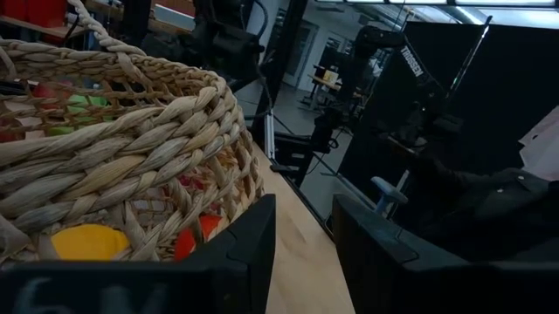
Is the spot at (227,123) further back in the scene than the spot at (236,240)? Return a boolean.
true
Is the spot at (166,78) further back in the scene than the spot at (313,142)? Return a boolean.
false
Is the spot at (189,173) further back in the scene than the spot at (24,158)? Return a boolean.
true
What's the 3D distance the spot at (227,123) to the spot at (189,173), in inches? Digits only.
1.3
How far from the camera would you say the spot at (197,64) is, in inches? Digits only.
18.2
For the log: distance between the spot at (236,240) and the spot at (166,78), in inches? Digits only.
9.6
